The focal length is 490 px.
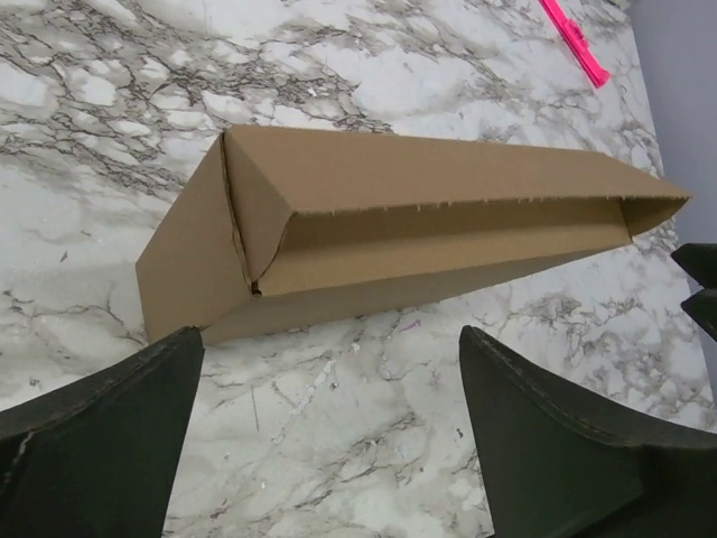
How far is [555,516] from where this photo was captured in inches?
3.22

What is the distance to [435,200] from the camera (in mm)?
178

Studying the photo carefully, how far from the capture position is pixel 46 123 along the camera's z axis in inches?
11.91

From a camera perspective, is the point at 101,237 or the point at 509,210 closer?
the point at 509,210

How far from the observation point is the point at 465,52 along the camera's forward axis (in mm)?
558

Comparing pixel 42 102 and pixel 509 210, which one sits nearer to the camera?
pixel 509 210

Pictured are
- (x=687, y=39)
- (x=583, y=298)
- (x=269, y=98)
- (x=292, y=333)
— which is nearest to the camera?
(x=292, y=333)

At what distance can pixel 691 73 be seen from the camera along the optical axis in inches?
31.02

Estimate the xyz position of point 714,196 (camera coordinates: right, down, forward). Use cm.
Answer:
(55.5, -11.3, 75.7)

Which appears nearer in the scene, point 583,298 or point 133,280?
point 133,280

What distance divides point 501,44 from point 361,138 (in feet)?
1.607

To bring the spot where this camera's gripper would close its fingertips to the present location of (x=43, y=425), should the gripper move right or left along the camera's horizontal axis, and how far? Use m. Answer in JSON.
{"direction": "left", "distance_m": 0.040}

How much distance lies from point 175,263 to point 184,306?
22 mm

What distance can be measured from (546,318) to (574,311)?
0.057 m

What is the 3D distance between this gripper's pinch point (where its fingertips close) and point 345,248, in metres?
0.052

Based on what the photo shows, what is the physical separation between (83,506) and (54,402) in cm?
1.9

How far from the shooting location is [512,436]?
0.102m

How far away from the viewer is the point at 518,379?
0.100 m

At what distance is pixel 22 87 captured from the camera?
0.982 ft

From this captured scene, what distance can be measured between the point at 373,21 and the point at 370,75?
0.064 m

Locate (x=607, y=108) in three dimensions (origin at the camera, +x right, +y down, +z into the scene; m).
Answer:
(0.370, -0.238, 0.722)

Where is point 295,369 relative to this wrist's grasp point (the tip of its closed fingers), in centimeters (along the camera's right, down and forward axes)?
(-3.8, 5.4, 21.2)

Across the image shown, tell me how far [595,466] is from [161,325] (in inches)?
10.03

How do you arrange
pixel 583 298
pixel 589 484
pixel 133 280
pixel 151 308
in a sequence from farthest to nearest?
pixel 583 298 → pixel 133 280 → pixel 151 308 → pixel 589 484

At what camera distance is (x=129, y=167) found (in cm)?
32.5

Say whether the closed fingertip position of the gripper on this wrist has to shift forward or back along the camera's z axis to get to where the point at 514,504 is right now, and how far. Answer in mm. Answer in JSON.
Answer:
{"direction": "back", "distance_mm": 47}

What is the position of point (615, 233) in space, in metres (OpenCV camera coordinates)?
(0.159, -0.022, 0.302)
